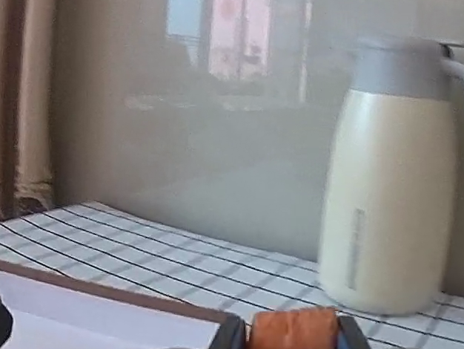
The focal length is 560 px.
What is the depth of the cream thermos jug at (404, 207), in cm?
55.2
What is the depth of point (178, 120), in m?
0.784
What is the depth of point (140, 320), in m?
0.439
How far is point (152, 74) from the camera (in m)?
0.795
